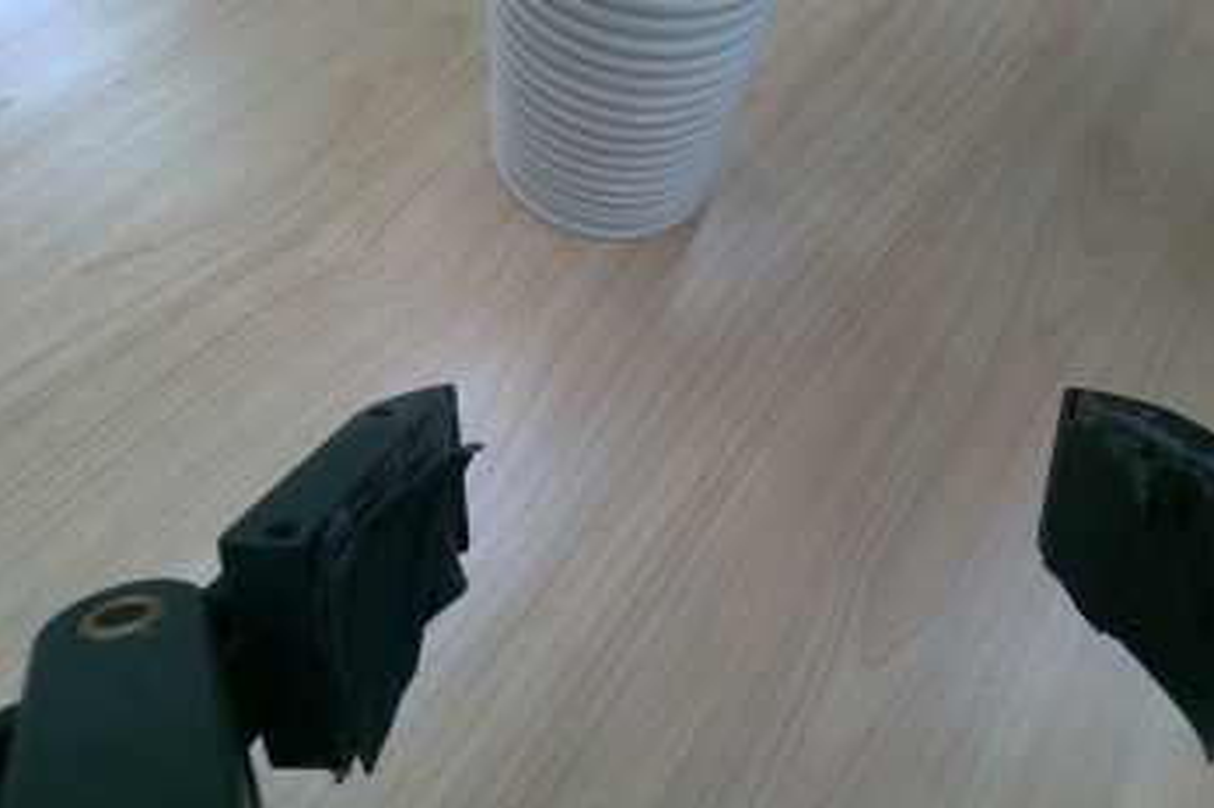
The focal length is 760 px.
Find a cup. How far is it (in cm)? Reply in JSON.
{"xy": [620, 75], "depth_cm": 17.6}
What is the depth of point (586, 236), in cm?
23.0
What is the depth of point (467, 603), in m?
0.183
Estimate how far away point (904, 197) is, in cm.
26.3
